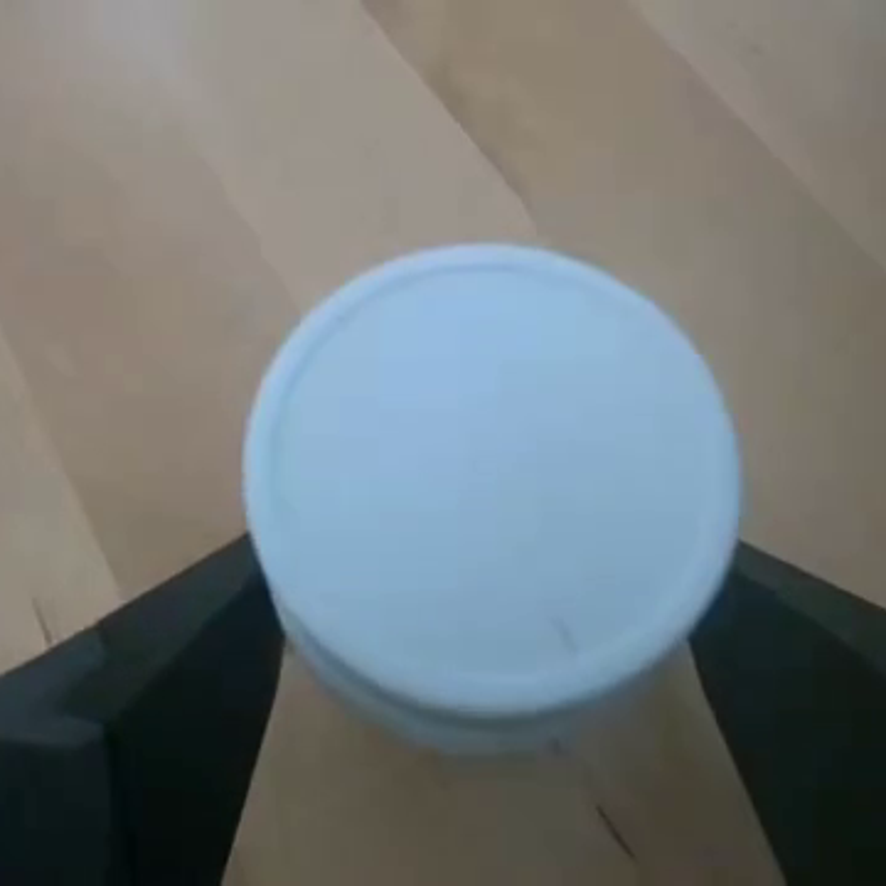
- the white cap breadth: 0.048 metres
